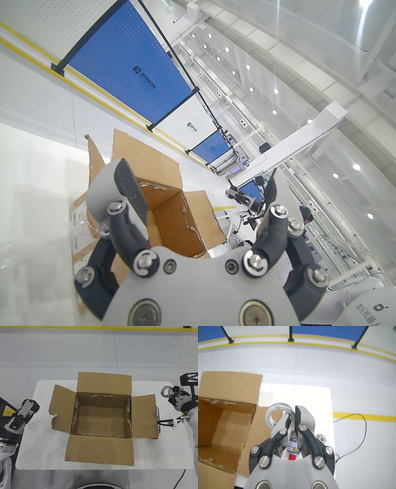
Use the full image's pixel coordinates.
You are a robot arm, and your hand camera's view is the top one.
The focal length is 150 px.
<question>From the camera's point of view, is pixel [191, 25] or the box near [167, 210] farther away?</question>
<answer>pixel [191, 25]</answer>
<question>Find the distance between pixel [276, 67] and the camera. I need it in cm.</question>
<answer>716.7cm</answer>
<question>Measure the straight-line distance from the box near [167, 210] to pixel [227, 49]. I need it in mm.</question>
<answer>10081mm</answer>
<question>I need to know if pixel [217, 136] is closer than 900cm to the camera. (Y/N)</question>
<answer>Y</answer>
